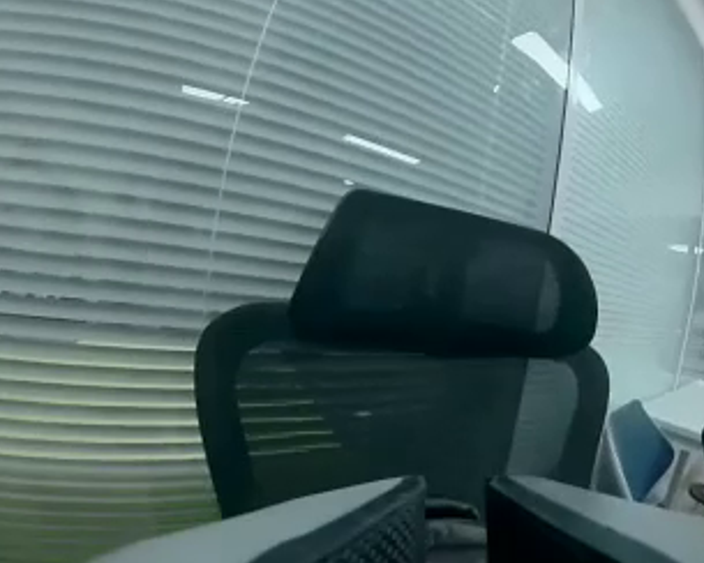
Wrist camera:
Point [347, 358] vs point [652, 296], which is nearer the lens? It looks like point [347, 358] is nearer.
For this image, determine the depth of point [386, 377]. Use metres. Roughly 0.391 meters.
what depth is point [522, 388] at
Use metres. 0.427 meters, roughly.
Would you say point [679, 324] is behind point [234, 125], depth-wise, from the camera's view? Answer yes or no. yes
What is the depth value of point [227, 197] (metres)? Estimated at 0.392 meters.
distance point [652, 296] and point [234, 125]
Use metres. The distance is about 1.107 meters.
